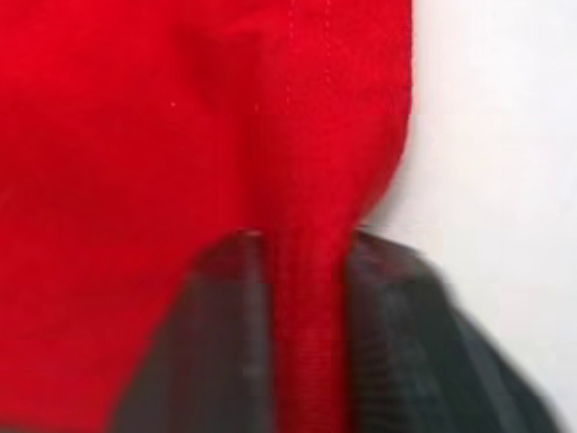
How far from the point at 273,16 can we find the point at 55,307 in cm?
5.8

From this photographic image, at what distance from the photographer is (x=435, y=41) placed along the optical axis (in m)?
0.119

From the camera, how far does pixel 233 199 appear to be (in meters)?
0.103

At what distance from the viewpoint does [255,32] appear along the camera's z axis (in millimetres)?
111

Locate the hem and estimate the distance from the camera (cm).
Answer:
[333, 127], 10.2 cm

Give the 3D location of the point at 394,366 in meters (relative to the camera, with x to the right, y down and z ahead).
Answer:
(0.010, 0.015, 0.069)

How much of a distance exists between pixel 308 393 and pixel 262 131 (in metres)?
0.041

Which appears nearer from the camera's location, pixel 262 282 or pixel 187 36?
pixel 262 282

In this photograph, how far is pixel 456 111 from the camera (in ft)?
0.372

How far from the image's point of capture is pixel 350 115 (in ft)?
0.339

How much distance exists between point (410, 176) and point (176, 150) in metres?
0.037

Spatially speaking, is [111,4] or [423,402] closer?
[423,402]

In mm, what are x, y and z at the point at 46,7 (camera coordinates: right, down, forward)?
(-45, -39, 122)

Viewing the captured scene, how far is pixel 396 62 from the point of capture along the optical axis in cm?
11.2

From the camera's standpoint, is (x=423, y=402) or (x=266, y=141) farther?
(x=266, y=141)

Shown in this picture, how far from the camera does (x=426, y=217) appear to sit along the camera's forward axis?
10.5cm

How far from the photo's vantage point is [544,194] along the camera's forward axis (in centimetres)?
10.9

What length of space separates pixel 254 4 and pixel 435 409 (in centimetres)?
7.6
